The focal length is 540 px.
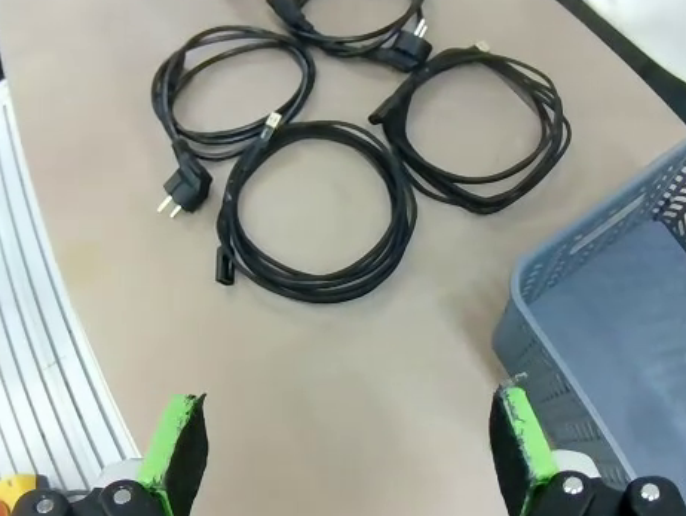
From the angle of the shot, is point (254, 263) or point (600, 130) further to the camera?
point (600, 130)

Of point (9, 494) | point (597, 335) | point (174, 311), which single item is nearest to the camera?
point (597, 335)

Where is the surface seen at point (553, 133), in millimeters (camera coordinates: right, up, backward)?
(186, 110, -442)

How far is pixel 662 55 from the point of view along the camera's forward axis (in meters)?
0.471

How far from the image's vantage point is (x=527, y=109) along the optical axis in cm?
48.5

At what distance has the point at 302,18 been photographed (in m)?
0.517

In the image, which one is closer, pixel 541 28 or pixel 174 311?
pixel 174 311

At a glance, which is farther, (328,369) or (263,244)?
(263,244)

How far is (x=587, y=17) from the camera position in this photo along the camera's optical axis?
1.717 ft

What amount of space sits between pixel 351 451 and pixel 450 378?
0.308 ft

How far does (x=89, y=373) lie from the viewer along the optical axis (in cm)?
56.8

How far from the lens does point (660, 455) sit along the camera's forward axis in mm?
359

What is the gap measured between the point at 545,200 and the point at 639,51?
230 millimetres

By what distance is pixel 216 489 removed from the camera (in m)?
0.383

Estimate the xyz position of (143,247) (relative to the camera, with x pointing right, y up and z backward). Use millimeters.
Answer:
(-180, 9, -464)

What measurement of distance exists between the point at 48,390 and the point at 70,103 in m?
0.338

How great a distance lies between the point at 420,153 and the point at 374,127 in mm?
51

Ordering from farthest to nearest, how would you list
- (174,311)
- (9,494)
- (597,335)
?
(9,494) → (174,311) → (597,335)

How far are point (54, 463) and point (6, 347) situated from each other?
0.546 feet

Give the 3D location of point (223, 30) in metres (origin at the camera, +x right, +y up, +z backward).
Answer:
(-0.126, 0.240, -0.526)

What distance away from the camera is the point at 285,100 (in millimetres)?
510

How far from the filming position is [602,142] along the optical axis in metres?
0.467

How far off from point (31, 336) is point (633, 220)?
2.197 feet
